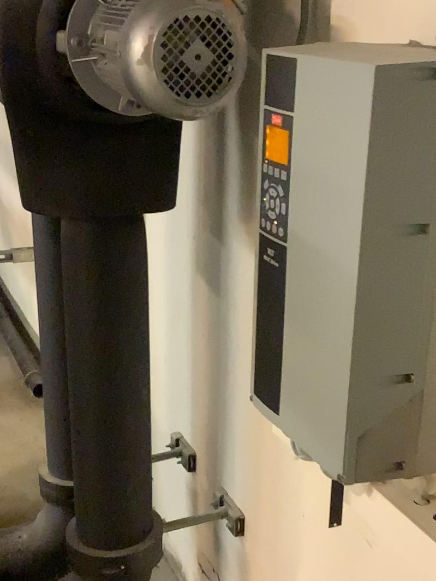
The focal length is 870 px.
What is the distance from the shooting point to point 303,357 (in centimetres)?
92

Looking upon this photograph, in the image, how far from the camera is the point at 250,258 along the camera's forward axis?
160 cm

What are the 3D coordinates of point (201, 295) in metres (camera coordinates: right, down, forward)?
(-0.04, 0.01, 1.90)

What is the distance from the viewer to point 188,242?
1872 mm

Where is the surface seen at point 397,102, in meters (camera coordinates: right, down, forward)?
(0.16, -0.16, 0.77)

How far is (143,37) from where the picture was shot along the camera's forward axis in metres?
1.06

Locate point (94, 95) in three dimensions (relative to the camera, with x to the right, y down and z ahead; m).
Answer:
(-0.16, -0.26, 1.16)

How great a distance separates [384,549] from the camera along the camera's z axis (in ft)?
3.84

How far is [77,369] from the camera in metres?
1.58

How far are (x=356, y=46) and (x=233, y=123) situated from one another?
2.26 feet

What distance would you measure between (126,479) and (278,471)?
0.31 meters

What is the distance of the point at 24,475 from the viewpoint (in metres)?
2.94

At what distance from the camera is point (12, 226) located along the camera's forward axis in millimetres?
3816

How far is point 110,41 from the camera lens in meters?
1.09

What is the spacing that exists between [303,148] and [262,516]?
993 mm
